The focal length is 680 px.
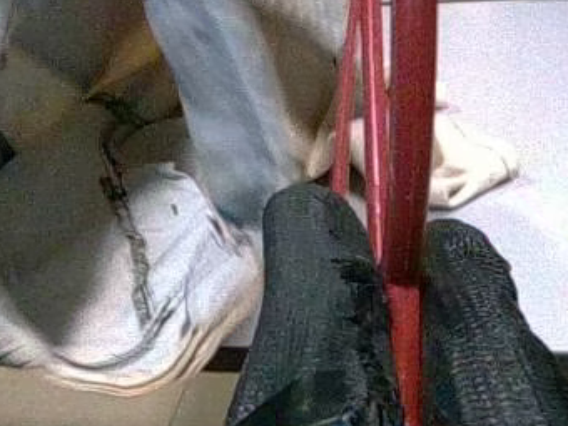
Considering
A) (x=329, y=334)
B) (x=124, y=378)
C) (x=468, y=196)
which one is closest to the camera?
(x=329, y=334)

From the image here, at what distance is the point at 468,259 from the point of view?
0.253 ft

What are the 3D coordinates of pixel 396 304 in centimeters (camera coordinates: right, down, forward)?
(1.3, 1.0, 7.6)

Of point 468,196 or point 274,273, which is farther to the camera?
point 468,196

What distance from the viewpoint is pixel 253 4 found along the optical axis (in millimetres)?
307

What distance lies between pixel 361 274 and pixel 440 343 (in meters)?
0.011

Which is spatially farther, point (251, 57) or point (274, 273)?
point (251, 57)

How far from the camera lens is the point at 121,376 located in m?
0.299

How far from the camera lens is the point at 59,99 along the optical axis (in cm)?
43.5

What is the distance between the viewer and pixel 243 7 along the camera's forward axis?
1.009 ft

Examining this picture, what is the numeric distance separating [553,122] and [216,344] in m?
0.321

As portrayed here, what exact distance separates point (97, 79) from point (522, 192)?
0.286m

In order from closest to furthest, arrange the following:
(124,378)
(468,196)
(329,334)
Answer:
(329,334), (124,378), (468,196)

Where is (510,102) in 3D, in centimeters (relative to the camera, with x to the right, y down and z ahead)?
(18.3, -8.9, 53.6)

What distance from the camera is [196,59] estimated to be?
334 millimetres

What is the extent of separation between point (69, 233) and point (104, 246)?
0.088 feet

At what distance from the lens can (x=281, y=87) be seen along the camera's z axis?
12.95 inches

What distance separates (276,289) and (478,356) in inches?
0.87

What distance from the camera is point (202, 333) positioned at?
30.5cm

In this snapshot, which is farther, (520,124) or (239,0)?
(520,124)

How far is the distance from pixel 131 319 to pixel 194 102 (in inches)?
4.44

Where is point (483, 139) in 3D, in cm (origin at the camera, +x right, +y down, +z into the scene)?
(13.5, -5.0, 44.9)

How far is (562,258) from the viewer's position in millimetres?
345
